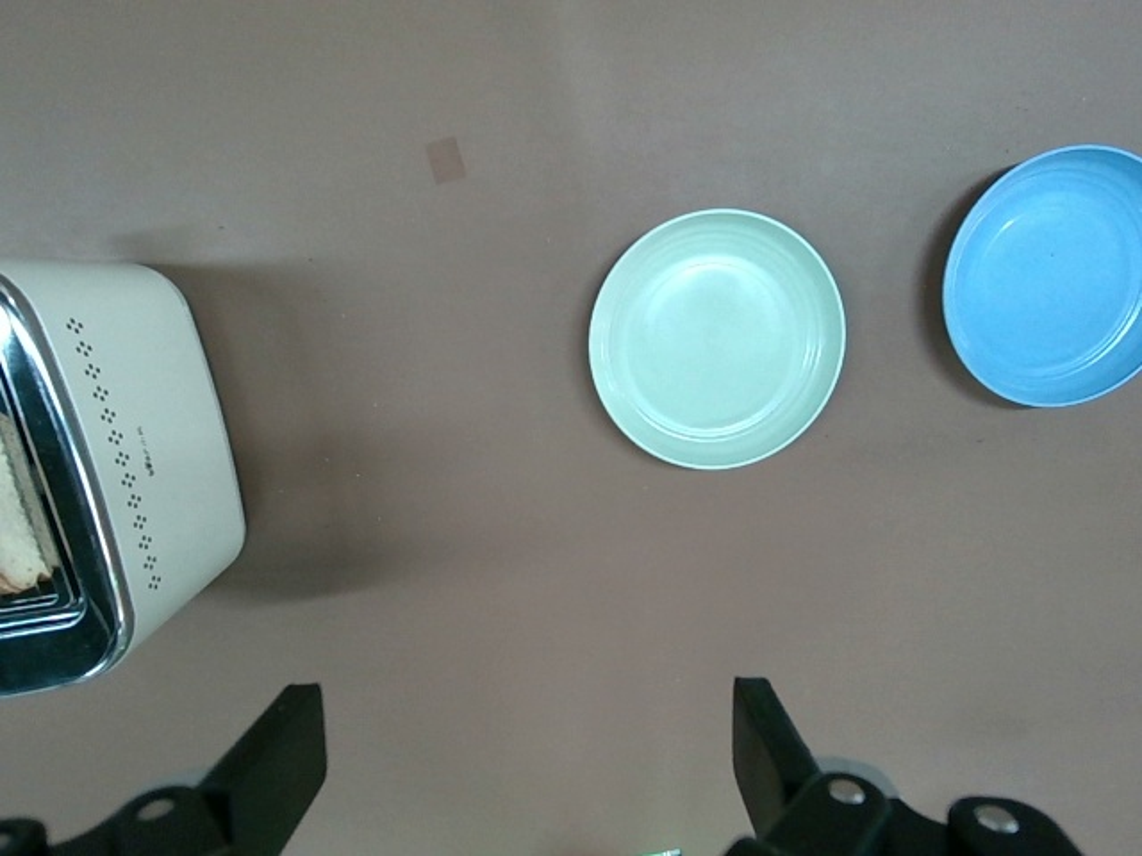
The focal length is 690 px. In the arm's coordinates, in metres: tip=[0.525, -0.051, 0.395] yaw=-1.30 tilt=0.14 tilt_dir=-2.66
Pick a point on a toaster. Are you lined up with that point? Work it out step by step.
Toaster: pixel (120, 507)
Spot straight below the gripper: (548, 400)
Gap right in the image ≈ -0.249 m
Gap up in the image ≈ -0.027 m
Image right, in the arm's axes = (cos(yaw), sin(yaw)) = (cos(-1.30), sin(-1.30)) = (0.267, -0.964)
Image up, in the arm's axes = (-sin(yaw), cos(yaw)) = (0.964, 0.267)
Move = gap right * image right + gap up * image up = -0.249 * (0.267, -0.964) + (-0.027) * (0.964, 0.267) = (-0.093, 0.233) m
New position = tip + move = (0.525, -0.051) + (-0.093, 0.233) = (0.432, 0.182) m
Distance to move = sqrt((-0.093)^2 + 0.233^2) = 0.251 m
Lined up (within 0.02 m)? 0.251 >= 0.02, so no
